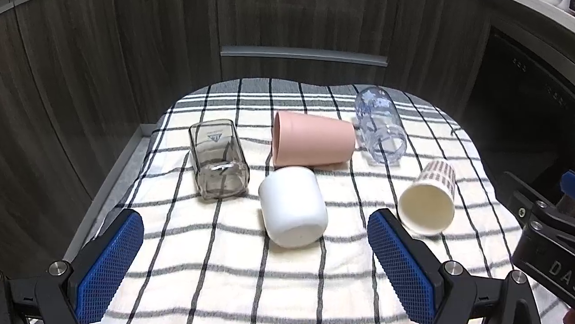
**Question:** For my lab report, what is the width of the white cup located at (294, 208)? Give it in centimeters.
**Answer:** 6.2

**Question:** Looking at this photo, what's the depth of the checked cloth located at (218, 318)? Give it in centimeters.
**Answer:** 20.7

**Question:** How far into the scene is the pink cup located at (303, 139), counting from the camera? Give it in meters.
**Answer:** 0.336

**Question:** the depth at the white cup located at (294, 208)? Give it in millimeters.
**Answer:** 249

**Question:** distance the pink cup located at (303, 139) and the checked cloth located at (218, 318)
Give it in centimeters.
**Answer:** 22.7

